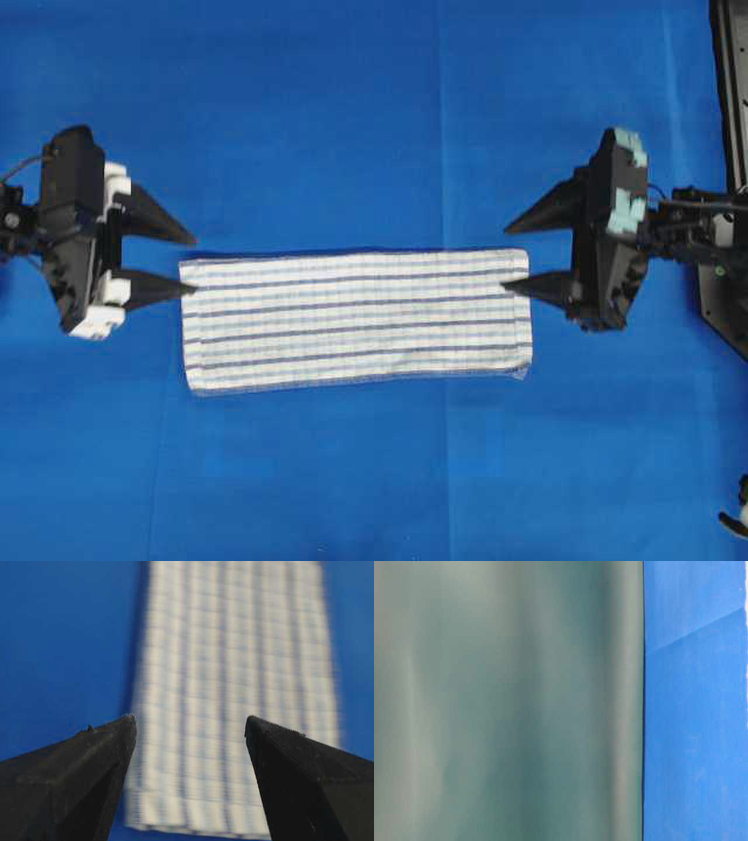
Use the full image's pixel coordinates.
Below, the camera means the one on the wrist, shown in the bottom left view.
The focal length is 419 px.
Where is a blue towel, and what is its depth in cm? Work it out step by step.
Location: (234, 687)
Endpoints: (135, 685), (336, 702)
Span in the image = sqrt((336 - 135)^2 + (702 - 685)^2) = 202 px
True span ≈ 14.2 cm
Distance = focal length * true span / span in the image = 419 * 14.2 / 202 = 29.5 cm
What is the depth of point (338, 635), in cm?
31.9
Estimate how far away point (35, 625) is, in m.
0.272
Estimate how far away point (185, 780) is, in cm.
25.3
